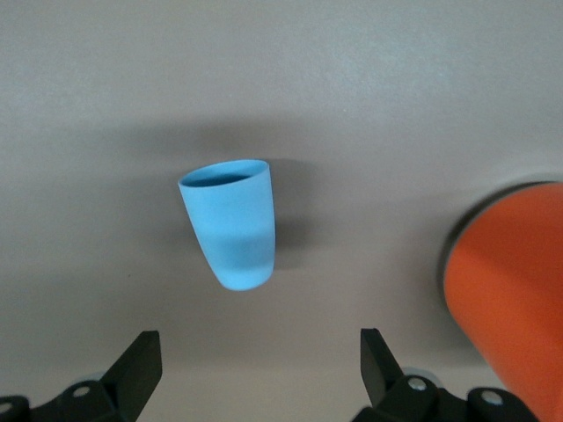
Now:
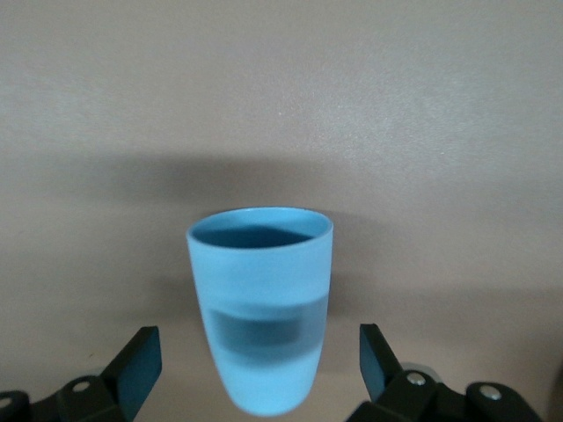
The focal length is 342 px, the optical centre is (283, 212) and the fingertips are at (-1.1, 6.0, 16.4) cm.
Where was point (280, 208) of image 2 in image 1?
[238, 161]
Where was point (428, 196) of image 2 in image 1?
[339, 141]
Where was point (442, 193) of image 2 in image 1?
[348, 138]
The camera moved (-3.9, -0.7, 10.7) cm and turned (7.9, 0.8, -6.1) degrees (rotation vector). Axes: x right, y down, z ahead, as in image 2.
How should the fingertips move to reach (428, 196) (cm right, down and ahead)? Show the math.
Same point in image 1: (339, 141)
Lens distortion: small
With the camera's turn undone = (339, 141) rotated by (-7.9, -0.8, 6.1) degrees = (338, 195)
Parallax in x = 338 − 428 = -90 px
Pixels from centre = 338 − 283 = 55 px
Depth = (focal length × move right − pixels from centre × move ahead) / parallax = (342 × (-3.9) − 55 × 10.7) / (-90) = (-1333.8 − 588.5) / (-90) = -1922.3 / (-90) = 21.4 cm
Right of the camera = (x − centre x) × depth / focal length = (428 − 283) × 21.4 / 342 = 9.1 cm
Down from the camera = (y − centre y) × depth / focal length = (196 − 212) × 21.4 / 342 = -1.0 cm
From the fingertips = (right, down, depth) − fingertips = (9.1, -1.0, 21.4) − (-1.1, 6.0, 16.4) = (10.2, -7.0, 5.0) cm
If I closed now, would that point be between the fingertips? no
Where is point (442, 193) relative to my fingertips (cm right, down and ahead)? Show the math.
Same point in image 1: (348, 138)
Lens distortion: small
With the camera's turn undone = (348, 138) rotated by (-7.9, -0.8, 6.1) degrees = (347, 193)
Parallax in x = 347 − 442 = -95 px
Pixels from centre = 347 − 283 = 64 px
Depth = (focal length × move right − pixels from centre × move ahead) / parallax = (342 × (-3.9) − 64 × 10.7) / (-95) = (-1333.8 − 684.8) / (-95) = -2018.6 / (-95) = 21.2 cm
Right of the camera = (x − centre x) × depth / focal length = (442 − 283) × 21.2 / 342 = 9.9 cm
Down from the camera = (y − centre y) × depth / focal length = (193 − 212) × 21.2 / 342 = -1.2 cm
From the fingertips = (right, down, depth) − fingertips = (9.9, -1.2, 21.2) − (-1.1, 6.0, 16.4) = (11.0, -7.2, 4.8) cm
If I closed now, would that point be between the fingertips? no
